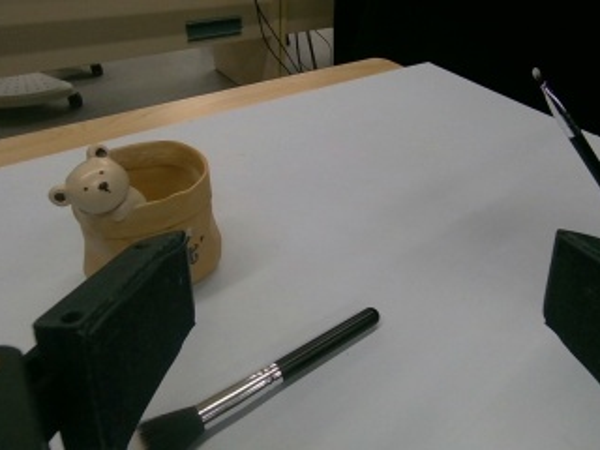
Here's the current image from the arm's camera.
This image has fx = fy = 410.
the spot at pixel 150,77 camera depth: 79.5 in
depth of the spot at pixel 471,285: 11.2 in
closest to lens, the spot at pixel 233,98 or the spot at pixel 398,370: the spot at pixel 398,370
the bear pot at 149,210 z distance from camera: 8.7 in
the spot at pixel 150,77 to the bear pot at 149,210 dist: 80.1 in
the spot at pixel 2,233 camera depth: 12.2 in
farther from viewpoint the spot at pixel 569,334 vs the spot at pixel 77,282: the spot at pixel 77,282
